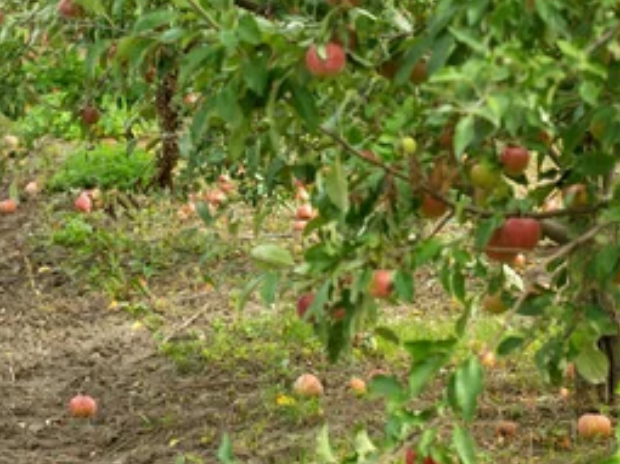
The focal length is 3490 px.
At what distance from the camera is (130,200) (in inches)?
633

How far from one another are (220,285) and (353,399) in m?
2.78

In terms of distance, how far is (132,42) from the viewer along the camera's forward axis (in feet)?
19.8

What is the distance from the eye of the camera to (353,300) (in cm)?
574

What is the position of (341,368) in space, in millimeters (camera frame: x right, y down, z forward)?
(110, 474, 12156)

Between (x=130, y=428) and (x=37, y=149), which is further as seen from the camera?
(x=37, y=149)

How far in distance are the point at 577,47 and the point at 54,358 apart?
8.07 meters

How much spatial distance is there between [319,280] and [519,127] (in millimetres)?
704

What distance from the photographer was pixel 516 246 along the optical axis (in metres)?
5.90

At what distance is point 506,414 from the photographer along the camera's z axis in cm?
1122

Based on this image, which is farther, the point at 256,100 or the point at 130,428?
the point at 130,428

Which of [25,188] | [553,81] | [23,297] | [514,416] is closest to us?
[553,81]

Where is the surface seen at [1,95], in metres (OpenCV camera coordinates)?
(-1.00, -0.44, 11.38)

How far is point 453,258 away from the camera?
19.4 ft

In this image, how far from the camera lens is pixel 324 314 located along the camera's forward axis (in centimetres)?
592

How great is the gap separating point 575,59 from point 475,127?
398 millimetres

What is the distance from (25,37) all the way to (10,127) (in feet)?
27.9

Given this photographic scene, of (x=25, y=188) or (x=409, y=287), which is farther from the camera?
(x=25, y=188)

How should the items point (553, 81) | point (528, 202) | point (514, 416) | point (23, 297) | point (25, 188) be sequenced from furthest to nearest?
point (25, 188) > point (23, 297) > point (514, 416) > point (528, 202) > point (553, 81)

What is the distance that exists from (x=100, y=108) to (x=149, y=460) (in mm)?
2181

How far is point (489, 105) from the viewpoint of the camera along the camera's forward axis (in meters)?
4.67

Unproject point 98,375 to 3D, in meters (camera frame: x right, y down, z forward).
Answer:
(-0.76, 0.52, 12.57)

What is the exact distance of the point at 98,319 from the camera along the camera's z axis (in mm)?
13809
